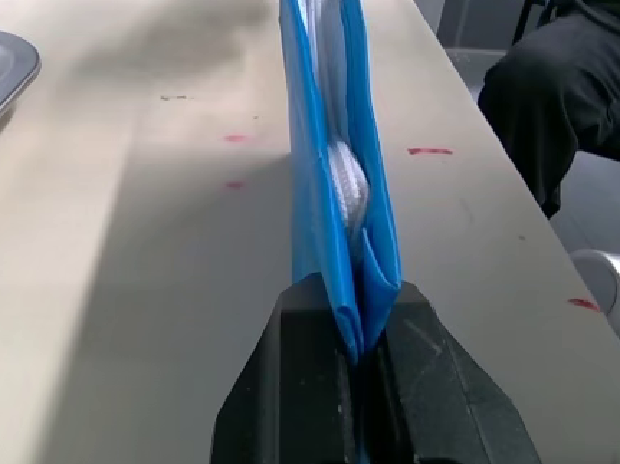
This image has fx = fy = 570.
The picture puts the point at (33,351) at a depth of 0.16 m.
The picture puts the point at (591,69) at a depth of 0.90 m.
The picture puts the point at (256,104) at a depth of 0.29 m.
The picture puts the point at (68,453) at a depth of 0.14 m.
